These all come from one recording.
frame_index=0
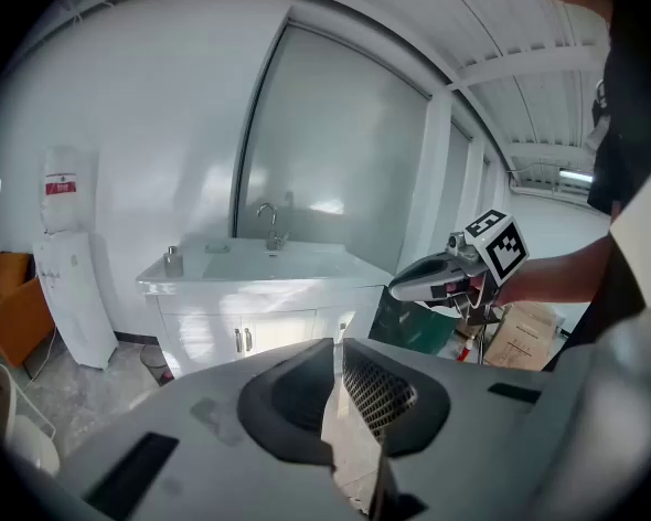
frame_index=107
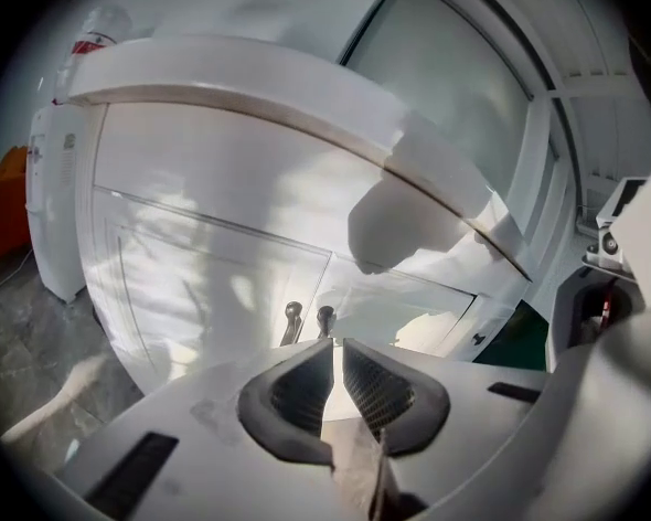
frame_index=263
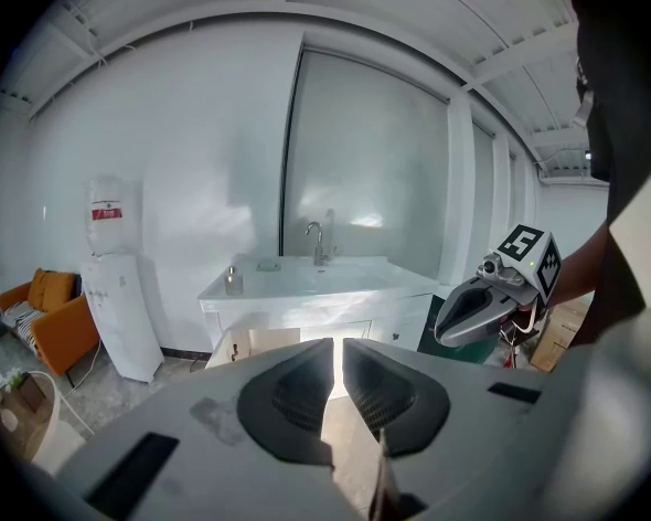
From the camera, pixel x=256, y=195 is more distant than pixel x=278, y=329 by 0.30 m.
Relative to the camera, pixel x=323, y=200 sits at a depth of 1.11 m.
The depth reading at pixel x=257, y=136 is 0.80 m.
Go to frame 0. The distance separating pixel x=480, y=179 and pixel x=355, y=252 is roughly 2.11 m.
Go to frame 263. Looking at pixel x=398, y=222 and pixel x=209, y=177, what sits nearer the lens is pixel x=209, y=177.
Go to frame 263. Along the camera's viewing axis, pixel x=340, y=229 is 1.17 m out.
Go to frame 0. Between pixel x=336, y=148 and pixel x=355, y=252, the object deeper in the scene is pixel x=355, y=252.
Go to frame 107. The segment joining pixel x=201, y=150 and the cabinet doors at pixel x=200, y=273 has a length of 0.11 m.
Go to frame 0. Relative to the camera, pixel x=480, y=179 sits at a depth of 1.60 m.
